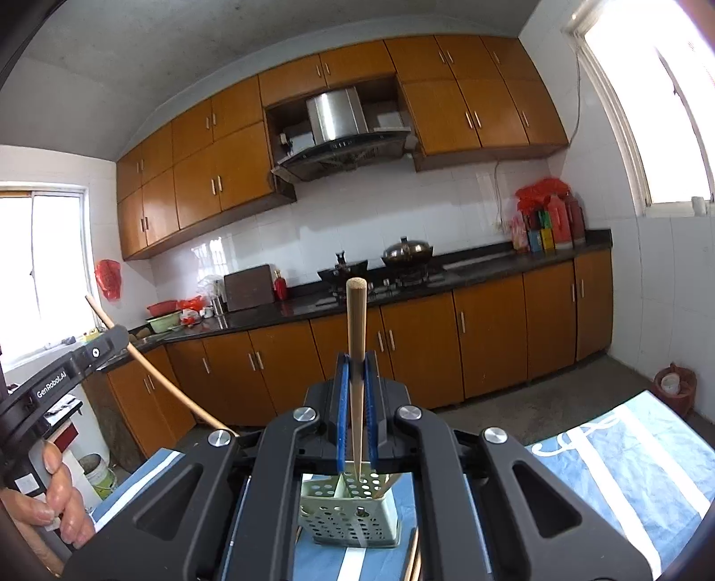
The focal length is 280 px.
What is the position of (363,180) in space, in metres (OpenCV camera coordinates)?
(0.041, -0.786, 1.877)

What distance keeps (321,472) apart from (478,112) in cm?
191.5

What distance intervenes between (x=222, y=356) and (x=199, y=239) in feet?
3.73

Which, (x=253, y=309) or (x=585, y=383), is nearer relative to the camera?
(x=585, y=383)

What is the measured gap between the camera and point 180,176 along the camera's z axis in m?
1.61

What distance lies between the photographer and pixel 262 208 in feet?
6.14

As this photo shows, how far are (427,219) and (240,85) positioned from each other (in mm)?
1716

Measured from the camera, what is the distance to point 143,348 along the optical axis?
1420 millimetres

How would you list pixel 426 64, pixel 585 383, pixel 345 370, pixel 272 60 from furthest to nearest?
pixel 272 60
pixel 426 64
pixel 585 383
pixel 345 370

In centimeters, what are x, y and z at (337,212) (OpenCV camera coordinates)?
(-14.8, -55.5, 193.1)

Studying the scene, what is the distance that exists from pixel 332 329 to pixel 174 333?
1294 millimetres

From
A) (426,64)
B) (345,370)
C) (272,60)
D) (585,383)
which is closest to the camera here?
(345,370)

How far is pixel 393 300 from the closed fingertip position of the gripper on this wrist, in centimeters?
127.6

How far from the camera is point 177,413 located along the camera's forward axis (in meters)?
1.54

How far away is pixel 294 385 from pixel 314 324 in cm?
40.9

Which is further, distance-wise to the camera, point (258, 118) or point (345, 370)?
point (258, 118)

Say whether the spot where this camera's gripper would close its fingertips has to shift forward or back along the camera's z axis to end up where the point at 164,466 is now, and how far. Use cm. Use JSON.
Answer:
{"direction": "forward", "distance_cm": 32.7}

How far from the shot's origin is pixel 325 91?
1.47m

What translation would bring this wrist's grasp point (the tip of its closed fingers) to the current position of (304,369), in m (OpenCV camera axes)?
(-0.300, 0.415, 1.376)

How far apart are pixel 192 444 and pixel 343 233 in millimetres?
1889

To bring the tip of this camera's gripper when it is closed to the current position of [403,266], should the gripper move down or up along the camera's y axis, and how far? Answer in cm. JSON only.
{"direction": "up", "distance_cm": 17.7}

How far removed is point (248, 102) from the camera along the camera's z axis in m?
1.48

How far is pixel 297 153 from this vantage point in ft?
4.67

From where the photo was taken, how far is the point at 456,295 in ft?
4.45

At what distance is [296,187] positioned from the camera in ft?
6.34

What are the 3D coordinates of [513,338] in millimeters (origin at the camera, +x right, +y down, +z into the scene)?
(870, 268, 1357)

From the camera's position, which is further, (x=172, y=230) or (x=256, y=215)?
(x=256, y=215)
